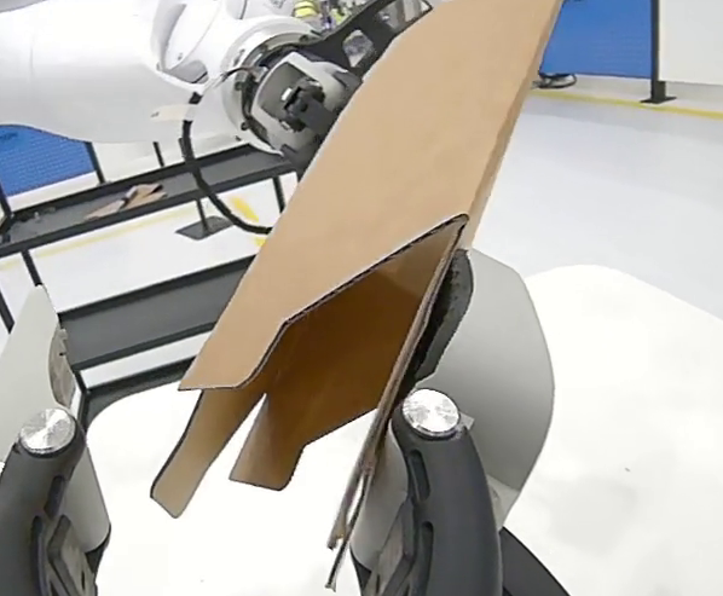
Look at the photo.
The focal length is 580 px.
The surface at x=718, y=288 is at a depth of 183.4 cm.
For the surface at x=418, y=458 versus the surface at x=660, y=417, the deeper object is the surface at x=660, y=417.
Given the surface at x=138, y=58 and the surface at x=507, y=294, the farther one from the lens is the surface at x=138, y=58.
